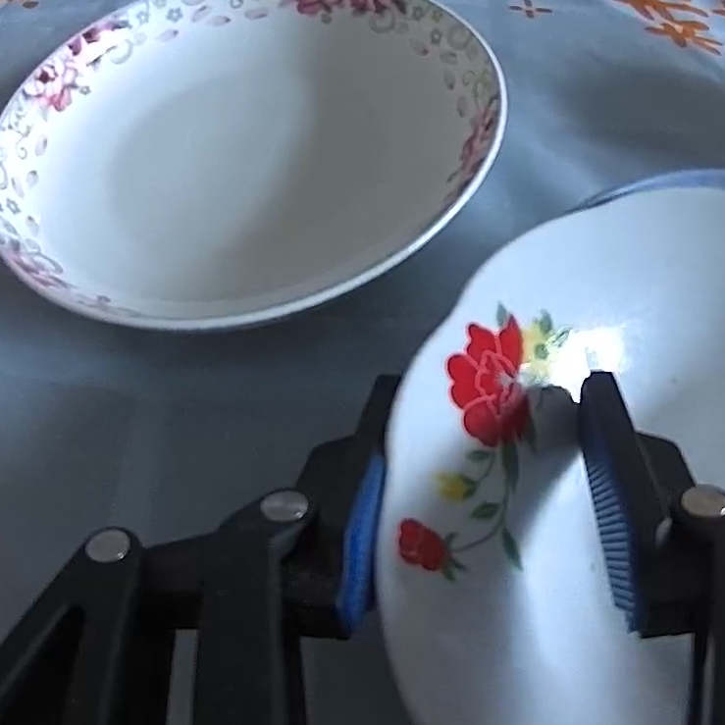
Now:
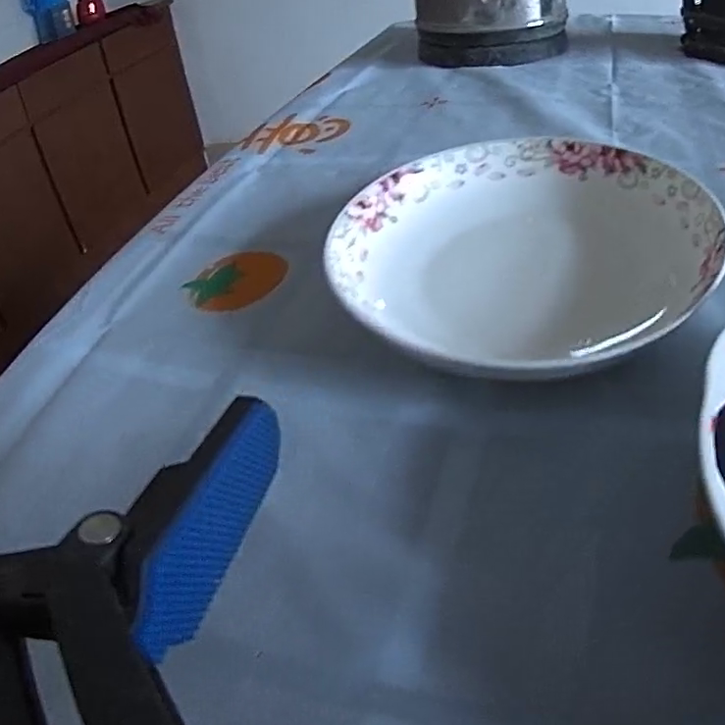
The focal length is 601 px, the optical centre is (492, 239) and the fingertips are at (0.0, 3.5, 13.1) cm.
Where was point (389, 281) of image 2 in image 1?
[69, 180]
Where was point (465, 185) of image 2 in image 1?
[178, 36]
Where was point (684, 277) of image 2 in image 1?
[442, 158]
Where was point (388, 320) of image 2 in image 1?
[51, 244]
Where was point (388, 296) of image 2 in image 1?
[63, 204]
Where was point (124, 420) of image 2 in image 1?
out of view
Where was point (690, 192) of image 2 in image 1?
[459, 40]
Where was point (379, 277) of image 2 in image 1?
[57, 175]
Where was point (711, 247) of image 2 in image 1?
[480, 119]
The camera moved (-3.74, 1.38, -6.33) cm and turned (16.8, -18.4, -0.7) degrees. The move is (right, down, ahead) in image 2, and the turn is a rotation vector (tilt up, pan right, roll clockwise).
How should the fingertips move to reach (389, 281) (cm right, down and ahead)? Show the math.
In image 1: (69, 180)
Lens distortion: too large to triangulate
Estimated depth ≈ 26.6 cm
Right of the camera = (x − centre x) × depth / focal length = (389 − 492) × 26.6 / 601 = -4.6 cm
Down from the camera = (y − centre y) × depth / focal length = (281 − 239) × 26.6 / 601 = 1.9 cm
From the fingertips = (right, down, depth) − fingertips = (-4.6, 1.9, 26.6) − (0.0, 3.5, 13.1) = (-4.6, -1.6, 13.5) cm
Between the fingers? no
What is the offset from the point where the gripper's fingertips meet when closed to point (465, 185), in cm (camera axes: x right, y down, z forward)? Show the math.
In image 1: (178, 36)
Lens distortion: too large to triangulate
Estimated depth ≈ 32.3 cm
Right of the camera = (x − centre x) × depth / focal length = (465 − 492) × 32.3 / 601 = -1.5 cm
Down from the camera = (y − centre y) × depth / focal length = (185 − 239) × 32.3 / 601 = -2.9 cm
From the fingertips = (right, down, depth) − fingertips = (-1.5, -2.9, 32.3) − (0.0, 3.5, 13.1) = (-1.5, -6.4, 19.2) cm
Between the fingers? no
